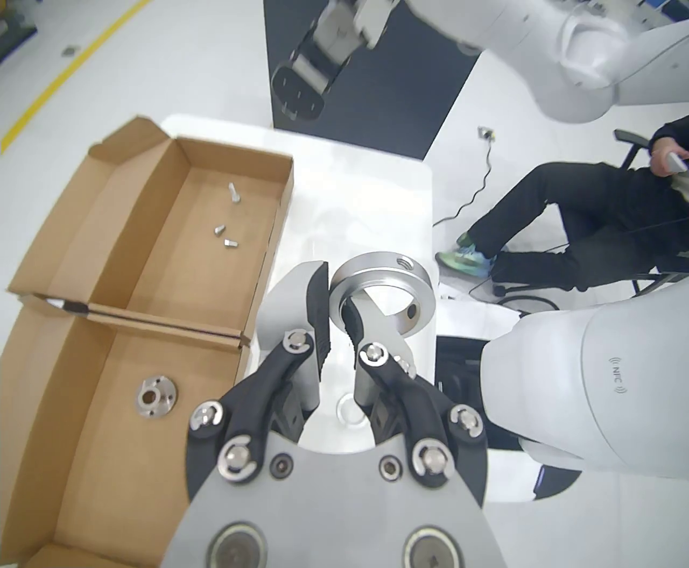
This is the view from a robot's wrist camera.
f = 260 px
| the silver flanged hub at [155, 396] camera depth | 13.6 inches |
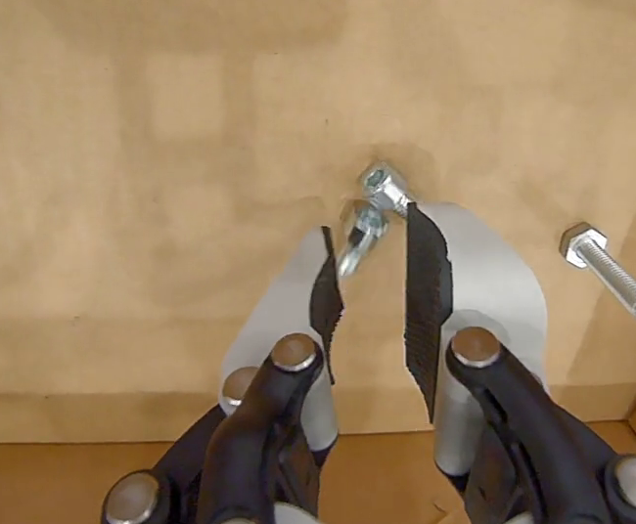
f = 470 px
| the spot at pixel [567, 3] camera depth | 4.3 inches |
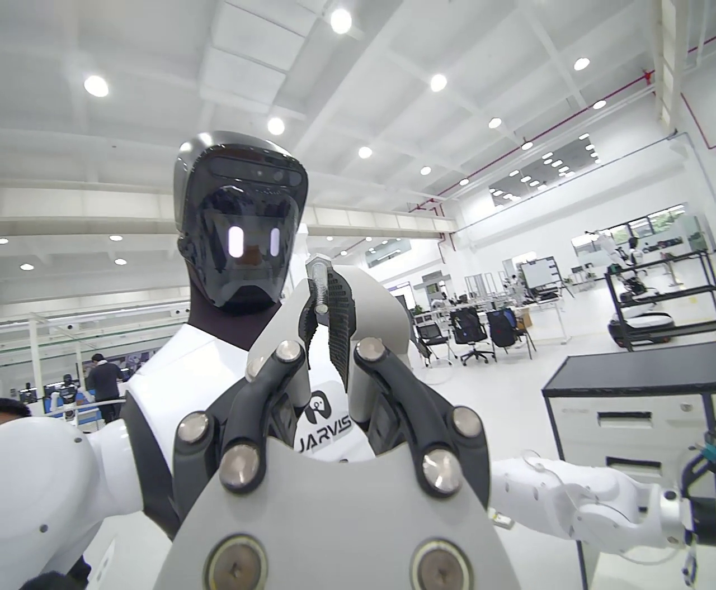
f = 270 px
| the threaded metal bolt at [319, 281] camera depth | 5.0 inches |
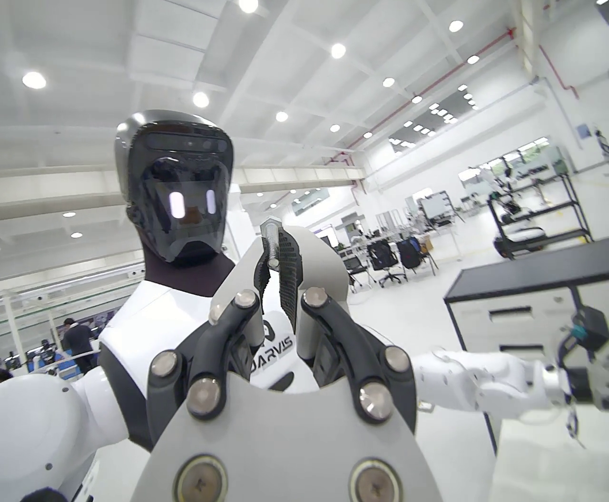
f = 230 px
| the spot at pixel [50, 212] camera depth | 149.0 inches |
